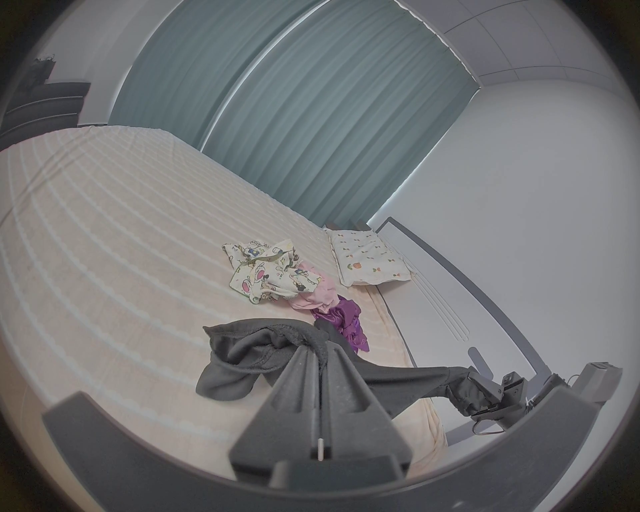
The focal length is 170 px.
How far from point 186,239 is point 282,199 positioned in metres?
1.287

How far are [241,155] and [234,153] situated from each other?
0.072m

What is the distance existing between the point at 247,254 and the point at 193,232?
187mm

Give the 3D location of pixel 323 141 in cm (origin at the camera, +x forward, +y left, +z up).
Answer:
(137.1, -4.4, 102.0)

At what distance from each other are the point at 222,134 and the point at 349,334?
1823 mm

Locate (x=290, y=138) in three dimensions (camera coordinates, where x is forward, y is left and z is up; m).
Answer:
(1.338, 0.247, 1.033)

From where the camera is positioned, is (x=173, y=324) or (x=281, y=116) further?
(x=281, y=116)

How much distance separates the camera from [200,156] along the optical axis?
0.981 meters

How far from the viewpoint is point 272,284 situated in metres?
0.438

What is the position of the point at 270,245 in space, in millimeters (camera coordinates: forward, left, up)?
(711, 204, 44)

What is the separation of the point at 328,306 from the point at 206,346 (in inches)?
14.78

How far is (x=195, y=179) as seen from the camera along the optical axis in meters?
0.697

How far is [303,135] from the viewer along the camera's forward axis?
133.3 cm

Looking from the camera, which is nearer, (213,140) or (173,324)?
(173,324)

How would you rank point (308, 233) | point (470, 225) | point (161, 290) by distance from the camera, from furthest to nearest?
point (308, 233) → point (470, 225) → point (161, 290)

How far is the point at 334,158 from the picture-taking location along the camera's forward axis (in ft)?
4.785

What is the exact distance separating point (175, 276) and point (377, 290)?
3.447 ft

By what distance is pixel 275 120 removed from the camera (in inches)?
49.03

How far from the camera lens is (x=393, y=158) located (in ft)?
4.836

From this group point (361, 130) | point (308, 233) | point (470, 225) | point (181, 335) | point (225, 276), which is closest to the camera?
point (181, 335)

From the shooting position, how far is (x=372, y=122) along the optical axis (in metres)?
1.294

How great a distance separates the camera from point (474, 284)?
60.7cm

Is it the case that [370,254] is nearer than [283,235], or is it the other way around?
[283,235]
